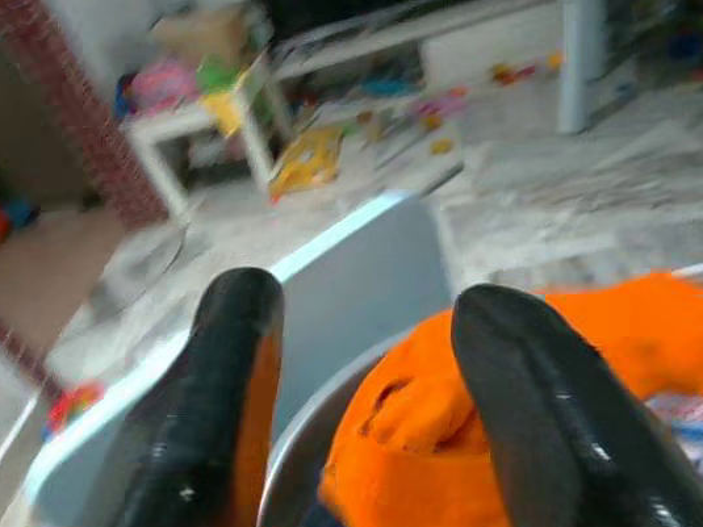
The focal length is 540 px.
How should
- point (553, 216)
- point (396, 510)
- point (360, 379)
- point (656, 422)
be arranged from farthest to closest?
point (553, 216), point (360, 379), point (396, 510), point (656, 422)

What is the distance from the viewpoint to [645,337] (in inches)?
10.82

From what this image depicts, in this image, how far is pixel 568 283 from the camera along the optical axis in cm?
118.8

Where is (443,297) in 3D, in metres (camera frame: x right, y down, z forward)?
(0.088, 0.033, 0.510)

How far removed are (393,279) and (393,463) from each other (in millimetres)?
286

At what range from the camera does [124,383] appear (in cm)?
34.8

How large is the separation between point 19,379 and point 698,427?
1365 millimetres

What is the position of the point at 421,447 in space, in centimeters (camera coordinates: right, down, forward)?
(2.7, 7.1, 20.5)

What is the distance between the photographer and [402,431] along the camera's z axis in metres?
0.211

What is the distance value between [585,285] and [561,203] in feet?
1.112

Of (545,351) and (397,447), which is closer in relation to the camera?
(545,351)

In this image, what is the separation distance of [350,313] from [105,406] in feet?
0.647

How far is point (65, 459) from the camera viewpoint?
1.055 ft

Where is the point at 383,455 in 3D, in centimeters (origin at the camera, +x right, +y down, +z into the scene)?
(1.1, 6.9, 18.9)

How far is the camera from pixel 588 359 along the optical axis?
0.072 m

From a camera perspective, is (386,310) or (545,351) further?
(386,310)

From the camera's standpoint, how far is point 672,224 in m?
1.249

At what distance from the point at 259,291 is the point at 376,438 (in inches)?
5.44

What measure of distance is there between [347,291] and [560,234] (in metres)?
1.035

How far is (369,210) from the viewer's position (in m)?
0.442

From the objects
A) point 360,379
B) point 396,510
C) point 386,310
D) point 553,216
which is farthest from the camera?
point 553,216

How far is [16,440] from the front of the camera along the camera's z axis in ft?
3.820

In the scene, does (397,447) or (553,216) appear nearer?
(397,447)
